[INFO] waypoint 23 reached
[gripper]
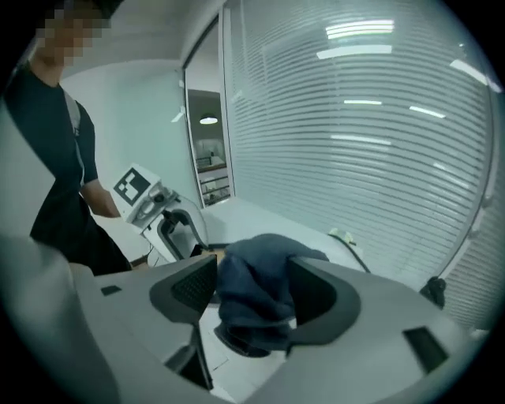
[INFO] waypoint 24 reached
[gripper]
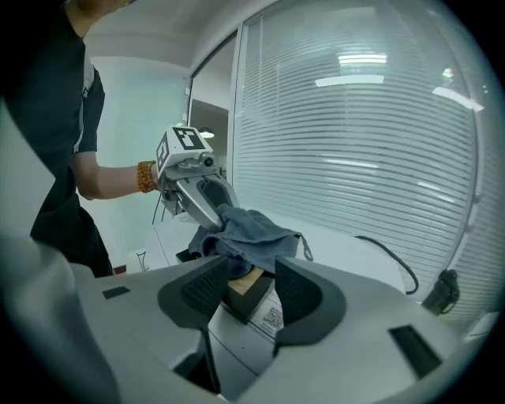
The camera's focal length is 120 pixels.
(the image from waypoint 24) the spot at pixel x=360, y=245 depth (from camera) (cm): 16.5
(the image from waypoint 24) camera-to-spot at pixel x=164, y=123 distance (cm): 100.5
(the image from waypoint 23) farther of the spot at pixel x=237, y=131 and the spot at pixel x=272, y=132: spot at pixel x=237, y=131
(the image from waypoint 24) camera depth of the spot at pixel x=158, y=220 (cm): 110.3
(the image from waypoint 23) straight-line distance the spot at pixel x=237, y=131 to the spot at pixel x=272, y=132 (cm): 24.0
